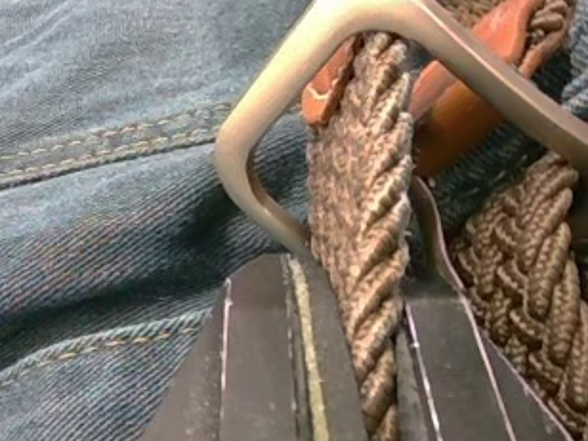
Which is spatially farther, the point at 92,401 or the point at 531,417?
the point at 92,401

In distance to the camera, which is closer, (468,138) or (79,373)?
(468,138)

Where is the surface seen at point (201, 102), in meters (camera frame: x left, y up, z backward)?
(0.022, 0.027, -0.175)

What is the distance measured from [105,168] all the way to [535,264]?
0.102 m

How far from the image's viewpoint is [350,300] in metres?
0.071

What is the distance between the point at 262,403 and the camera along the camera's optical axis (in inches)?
2.46

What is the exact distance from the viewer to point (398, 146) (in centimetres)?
7.5

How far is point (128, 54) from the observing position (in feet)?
0.646

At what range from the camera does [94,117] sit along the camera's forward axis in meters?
0.180

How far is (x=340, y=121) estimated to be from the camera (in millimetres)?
88

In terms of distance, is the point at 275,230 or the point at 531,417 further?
the point at 275,230

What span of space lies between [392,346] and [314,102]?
37mm

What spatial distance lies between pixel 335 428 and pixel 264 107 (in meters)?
0.045

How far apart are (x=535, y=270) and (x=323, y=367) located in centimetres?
3.2

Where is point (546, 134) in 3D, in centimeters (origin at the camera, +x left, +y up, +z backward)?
(-2.9, 1.0, -8.7)

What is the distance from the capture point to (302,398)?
0.065 m

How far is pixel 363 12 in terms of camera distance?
0.081 meters

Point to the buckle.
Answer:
(422, 92)
